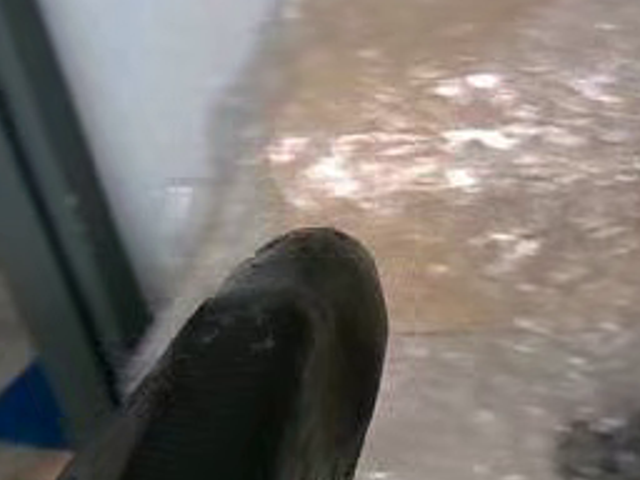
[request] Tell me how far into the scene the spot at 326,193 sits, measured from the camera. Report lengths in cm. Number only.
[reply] 22.2
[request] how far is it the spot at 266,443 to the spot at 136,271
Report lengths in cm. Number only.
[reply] 87.6
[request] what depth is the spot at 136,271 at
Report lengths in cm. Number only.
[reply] 93.0
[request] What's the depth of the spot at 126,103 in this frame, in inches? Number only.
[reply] 33.8
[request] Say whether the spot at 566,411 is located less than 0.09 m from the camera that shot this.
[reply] no
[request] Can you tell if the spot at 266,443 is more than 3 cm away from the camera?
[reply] yes
